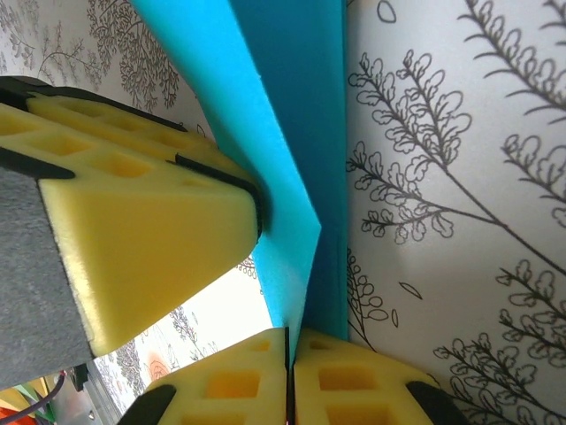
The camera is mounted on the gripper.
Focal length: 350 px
Tell me how far into the scene the spot at 220,193 sits, measured from the camera.
=> About 7.0 cm.
Find the depth of the paper at 291,177.
=> Around 7.1 cm.
what depth is the spot at 344,173 at
=> Depth: 7.1 cm.
Can you tell how far the spot at 130,229 is from the camera?
=> The depth is 6.0 cm.
Depth of the spot at 337,316 from the viewer?
=> Roughly 8.1 cm.
I'd like the distance from the camera to the spot at 67,323.
=> The camera is 6.3 cm from the spot at 67,323.
